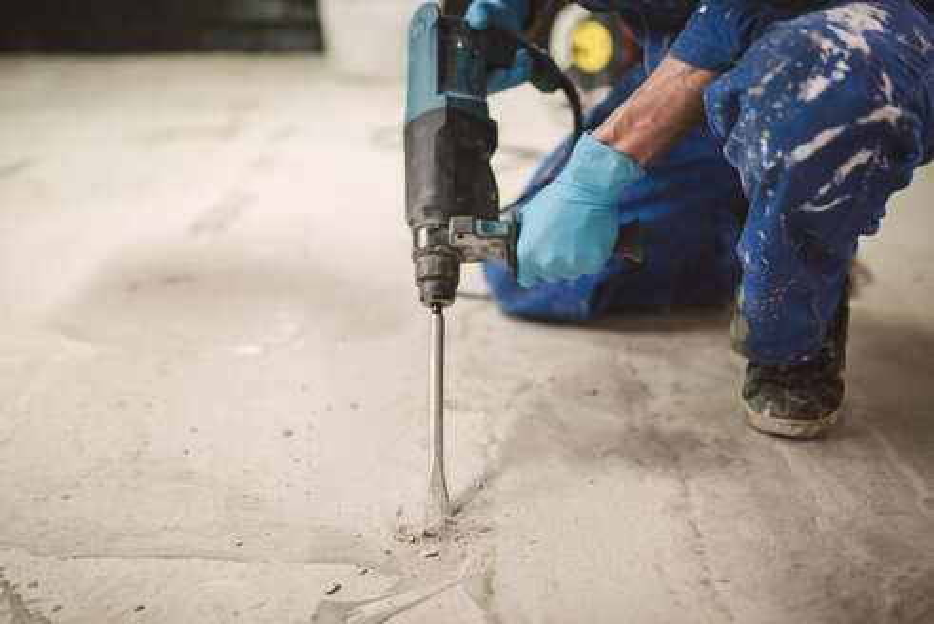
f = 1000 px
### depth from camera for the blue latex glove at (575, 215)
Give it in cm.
104.2

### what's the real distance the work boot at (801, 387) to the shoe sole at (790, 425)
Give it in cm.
4.5

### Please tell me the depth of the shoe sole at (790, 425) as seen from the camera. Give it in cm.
111.4

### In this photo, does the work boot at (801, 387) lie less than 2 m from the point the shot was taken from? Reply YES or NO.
YES.

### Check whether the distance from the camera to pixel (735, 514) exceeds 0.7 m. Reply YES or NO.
YES.

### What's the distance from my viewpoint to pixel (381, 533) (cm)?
100.0

